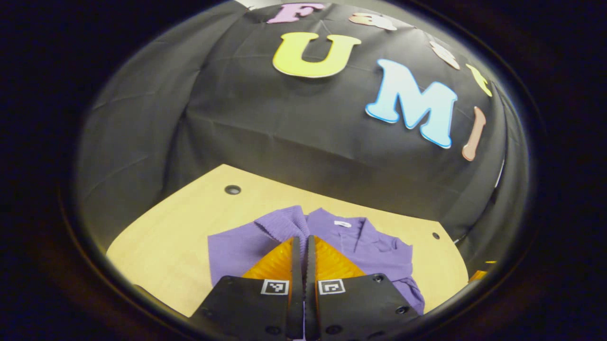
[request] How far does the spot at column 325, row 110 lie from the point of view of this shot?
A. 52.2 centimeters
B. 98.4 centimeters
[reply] A. 52.2 centimeters
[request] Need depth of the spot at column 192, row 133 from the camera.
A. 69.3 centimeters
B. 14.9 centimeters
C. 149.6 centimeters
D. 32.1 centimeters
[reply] A. 69.3 centimeters
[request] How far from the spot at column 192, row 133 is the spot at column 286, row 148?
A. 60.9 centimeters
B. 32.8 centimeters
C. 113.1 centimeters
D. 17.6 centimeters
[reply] A. 60.9 centimeters
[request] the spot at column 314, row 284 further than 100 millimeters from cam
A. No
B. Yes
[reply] A. No
